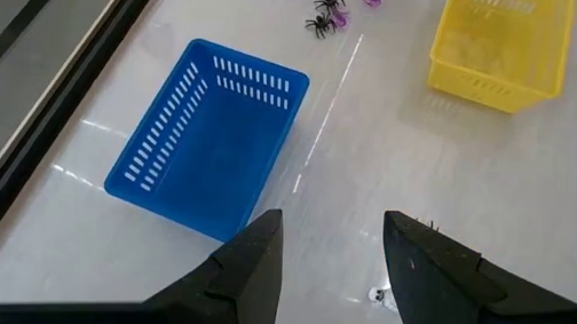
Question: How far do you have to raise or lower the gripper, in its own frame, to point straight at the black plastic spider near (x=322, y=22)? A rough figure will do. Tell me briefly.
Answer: It's 6 cm up in the gripper's frame.

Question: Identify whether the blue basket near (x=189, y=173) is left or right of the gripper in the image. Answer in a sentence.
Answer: To grasp the blue basket near (x=189, y=173), the jaws have to slide left.

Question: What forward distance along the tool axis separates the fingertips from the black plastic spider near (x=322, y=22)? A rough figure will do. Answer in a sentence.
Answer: Moving straight along its axis, the tool tip reaches the level of the black plastic spider near (x=322, y=22) after 33 cm.

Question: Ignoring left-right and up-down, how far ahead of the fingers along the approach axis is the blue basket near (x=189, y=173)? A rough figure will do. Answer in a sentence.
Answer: The axial distance from the jaws to the blue basket near (x=189, y=173) is 22 cm.

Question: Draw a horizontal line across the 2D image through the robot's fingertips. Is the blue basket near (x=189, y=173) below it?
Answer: No.

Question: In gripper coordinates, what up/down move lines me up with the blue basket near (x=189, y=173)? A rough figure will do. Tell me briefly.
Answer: The gripper should go 7 cm down.

